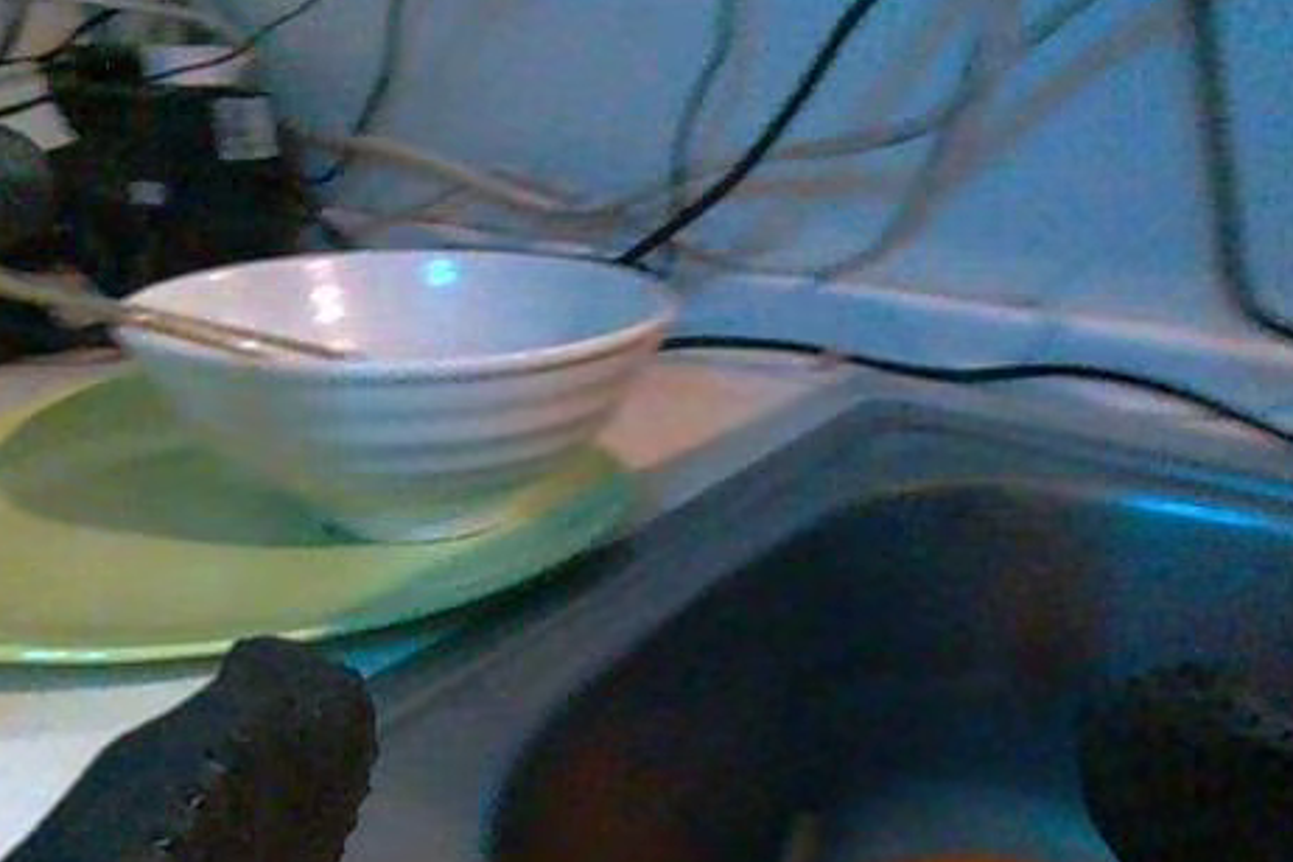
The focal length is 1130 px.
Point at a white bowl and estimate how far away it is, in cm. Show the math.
Pixel: (493, 362)
Edges: (169, 396), (622, 396)
Apparent size = 622 - 169 = 453 px
Real size ≈ 11.7 cm
Depth = focal length * real size / apparent size = 1130 * 11.7 / 453 = 29.2 cm
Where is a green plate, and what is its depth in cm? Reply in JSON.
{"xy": [71, 530], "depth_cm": 33.1}
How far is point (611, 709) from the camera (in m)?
0.288
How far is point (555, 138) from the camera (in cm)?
59.0
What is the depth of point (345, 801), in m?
0.096
